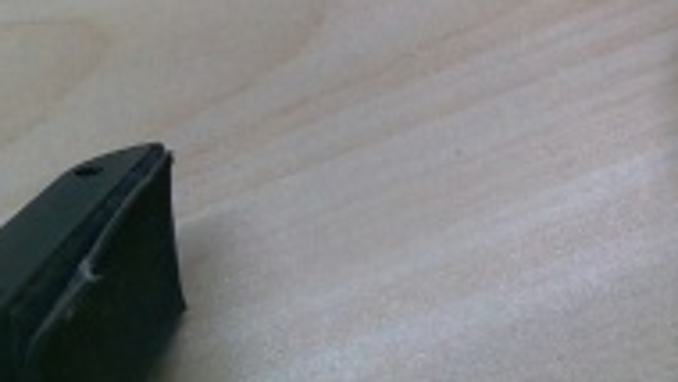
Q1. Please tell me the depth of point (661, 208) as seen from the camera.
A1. Around 0.107 m.

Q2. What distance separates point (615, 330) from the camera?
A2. I'd estimate 0.101 m.

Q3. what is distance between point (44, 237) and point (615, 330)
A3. Just about 0.071 m.

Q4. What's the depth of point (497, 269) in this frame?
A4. About 0.106 m.

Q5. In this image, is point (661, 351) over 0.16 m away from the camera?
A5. No

